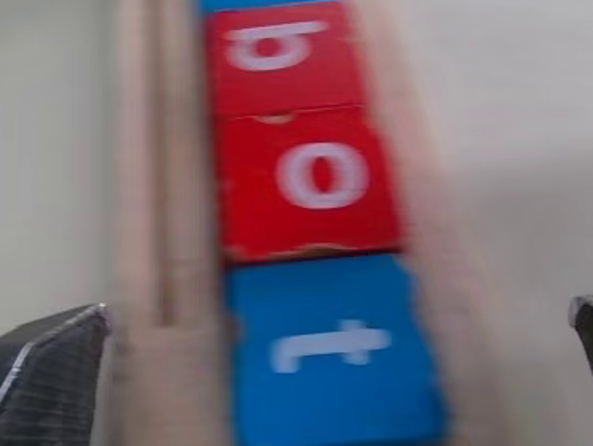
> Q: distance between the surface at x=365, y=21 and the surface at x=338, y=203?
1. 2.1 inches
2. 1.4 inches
1
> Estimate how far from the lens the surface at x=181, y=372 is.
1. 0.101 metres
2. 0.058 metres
1
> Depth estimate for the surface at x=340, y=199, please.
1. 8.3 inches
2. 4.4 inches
2
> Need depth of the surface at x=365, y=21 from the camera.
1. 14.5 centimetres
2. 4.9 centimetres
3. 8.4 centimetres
1
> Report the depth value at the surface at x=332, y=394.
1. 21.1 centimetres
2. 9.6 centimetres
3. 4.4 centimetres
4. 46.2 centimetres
2
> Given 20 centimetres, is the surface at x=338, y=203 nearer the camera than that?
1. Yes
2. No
1
